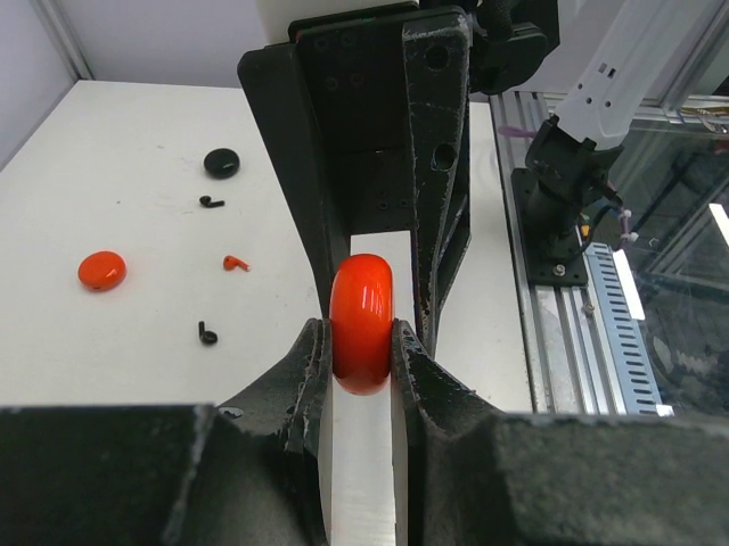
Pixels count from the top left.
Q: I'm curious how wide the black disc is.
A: 1.9 in
